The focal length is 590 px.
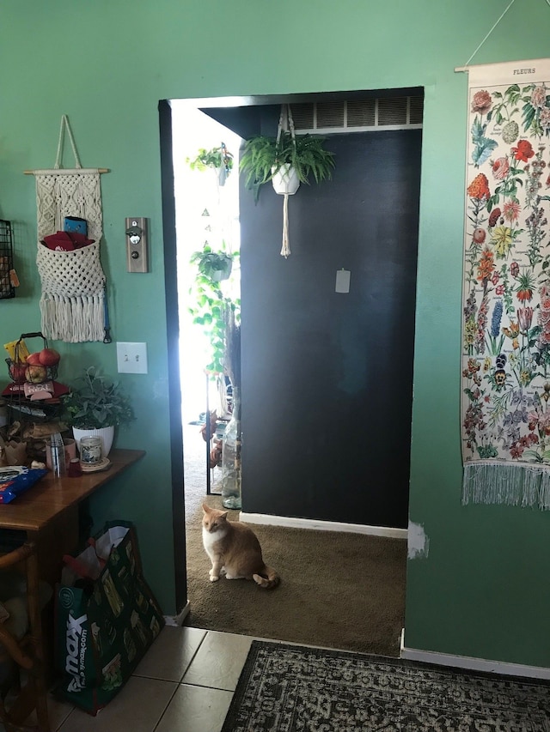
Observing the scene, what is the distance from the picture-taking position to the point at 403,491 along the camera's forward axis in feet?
10.3

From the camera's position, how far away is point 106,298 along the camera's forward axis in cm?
227

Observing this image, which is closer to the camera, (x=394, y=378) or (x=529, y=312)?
(x=529, y=312)

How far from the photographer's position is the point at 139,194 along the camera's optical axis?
217 centimetres

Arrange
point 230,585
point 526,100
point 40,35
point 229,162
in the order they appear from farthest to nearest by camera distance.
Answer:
1. point 229,162
2. point 230,585
3. point 40,35
4. point 526,100

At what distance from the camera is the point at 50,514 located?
1.76 metres

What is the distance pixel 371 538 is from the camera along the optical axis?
318cm

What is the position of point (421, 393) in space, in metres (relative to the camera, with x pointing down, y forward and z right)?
(0.10, 2.05, 0.51)

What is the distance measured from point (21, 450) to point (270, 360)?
1437mm

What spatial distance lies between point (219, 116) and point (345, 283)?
3.30 ft

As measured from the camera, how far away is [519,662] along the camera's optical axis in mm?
2121

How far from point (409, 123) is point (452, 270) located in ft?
4.01

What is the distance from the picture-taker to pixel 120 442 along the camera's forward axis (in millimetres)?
2348

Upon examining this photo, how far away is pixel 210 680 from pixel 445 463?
1.14 meters

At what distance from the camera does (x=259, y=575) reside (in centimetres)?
276

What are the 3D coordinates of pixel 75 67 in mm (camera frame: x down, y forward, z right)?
(-1081, 2137, -722)

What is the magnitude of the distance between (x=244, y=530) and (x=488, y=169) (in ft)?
6.13

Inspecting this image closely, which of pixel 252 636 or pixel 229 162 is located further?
pixel 229 162

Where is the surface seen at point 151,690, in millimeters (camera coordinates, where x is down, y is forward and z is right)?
(1131, 2057, -429)

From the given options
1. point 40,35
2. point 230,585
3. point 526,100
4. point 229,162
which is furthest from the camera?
point 229,162

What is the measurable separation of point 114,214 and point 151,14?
69 centimetres

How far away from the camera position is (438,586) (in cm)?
214

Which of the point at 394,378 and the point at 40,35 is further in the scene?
the point at 394,378
